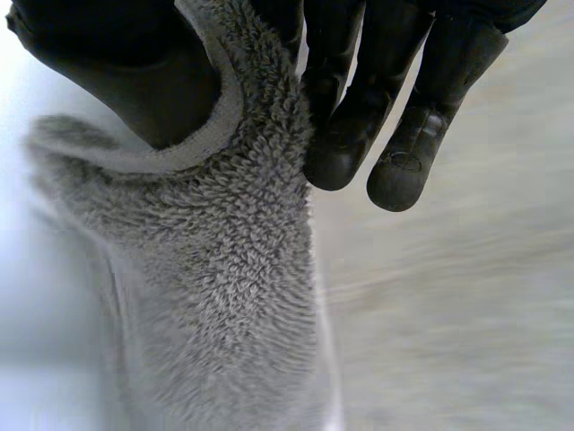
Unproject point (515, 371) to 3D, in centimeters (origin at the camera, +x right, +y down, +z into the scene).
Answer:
(31.2, 21.4, 47.2)

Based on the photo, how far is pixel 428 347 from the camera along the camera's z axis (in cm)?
53.9

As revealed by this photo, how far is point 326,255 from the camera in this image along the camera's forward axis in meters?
0.68

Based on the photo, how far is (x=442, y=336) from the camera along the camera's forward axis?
533 mm

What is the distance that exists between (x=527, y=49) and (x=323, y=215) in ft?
1.51

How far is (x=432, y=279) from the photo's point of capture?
56.7cm

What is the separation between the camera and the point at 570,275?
474mm

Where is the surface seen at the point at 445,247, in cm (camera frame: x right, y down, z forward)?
(26.3, 5.7, 57.3)

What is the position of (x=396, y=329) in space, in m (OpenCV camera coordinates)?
(0.183, 0.189, 0.571)

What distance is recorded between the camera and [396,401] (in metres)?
0.54

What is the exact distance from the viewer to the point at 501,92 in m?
0.60

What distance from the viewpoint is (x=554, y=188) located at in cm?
51.8

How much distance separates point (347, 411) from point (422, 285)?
238 millimetres

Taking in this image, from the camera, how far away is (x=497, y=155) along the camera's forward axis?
57.6 cm

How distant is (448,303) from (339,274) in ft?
0.63

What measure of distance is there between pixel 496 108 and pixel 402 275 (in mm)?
329

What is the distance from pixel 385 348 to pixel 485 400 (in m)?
0.15

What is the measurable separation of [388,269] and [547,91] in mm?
386
